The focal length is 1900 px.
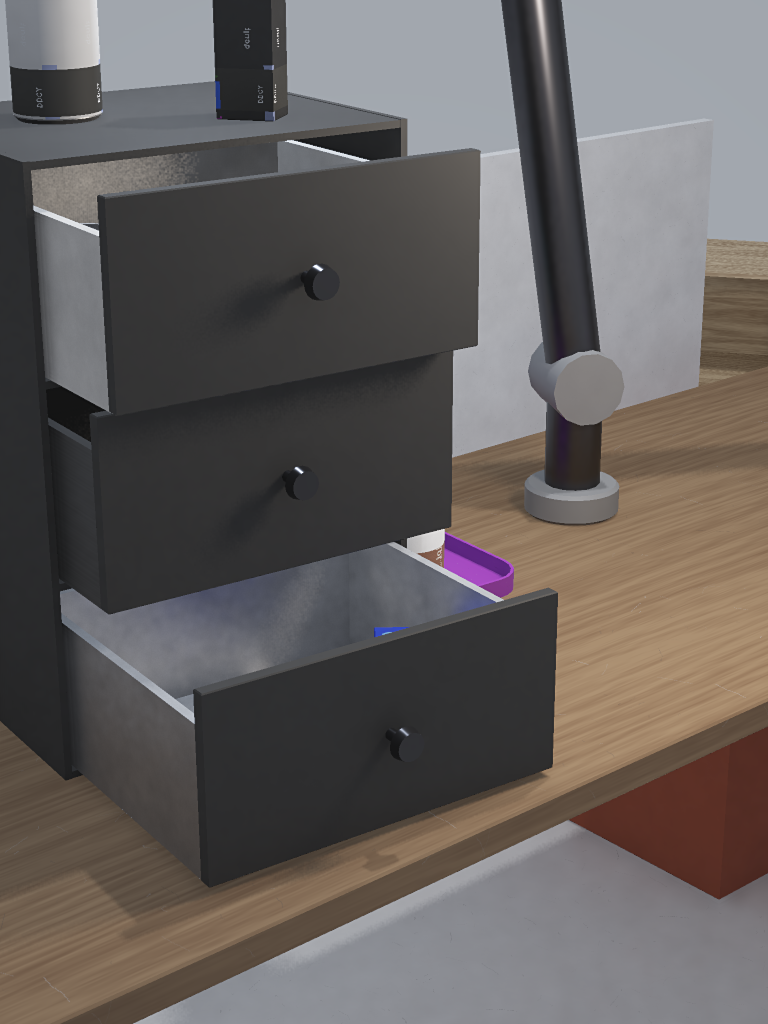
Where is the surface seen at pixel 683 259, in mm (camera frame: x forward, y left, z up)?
(3011, -474, 399)

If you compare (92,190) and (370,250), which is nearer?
(370,250)

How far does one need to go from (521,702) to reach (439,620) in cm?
11.8

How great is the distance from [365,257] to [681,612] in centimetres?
61.6

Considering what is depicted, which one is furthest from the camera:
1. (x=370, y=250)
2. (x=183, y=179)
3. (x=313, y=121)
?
(x=183, y=179)

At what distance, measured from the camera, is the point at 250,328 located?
142.0 cm

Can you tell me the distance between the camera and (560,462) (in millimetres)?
2127

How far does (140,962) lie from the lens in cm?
133.4

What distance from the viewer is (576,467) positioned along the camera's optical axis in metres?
2.123

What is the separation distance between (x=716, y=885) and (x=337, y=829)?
1568 mm

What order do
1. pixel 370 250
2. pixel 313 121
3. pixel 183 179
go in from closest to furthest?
pixel 370 250, pixel 313 121, pixel 183 179

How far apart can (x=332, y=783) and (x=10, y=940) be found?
0.866ft

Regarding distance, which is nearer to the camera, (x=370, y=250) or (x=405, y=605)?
(x=370, y=250)

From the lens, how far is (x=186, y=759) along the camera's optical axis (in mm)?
1402

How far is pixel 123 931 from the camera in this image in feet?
4.496

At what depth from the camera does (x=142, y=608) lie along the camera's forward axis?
5.426 ft

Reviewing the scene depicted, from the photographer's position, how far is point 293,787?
1428 millimetres

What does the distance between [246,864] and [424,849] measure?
0.144m

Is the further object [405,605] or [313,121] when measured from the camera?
[405,605]

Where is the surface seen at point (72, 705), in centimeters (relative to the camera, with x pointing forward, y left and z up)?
(156.5, 25.6, -15.9)

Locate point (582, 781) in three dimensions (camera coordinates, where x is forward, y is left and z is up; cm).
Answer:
(157.7, -16.4, -22.3)

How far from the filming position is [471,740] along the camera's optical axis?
1520mm

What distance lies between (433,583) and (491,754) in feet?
0.607
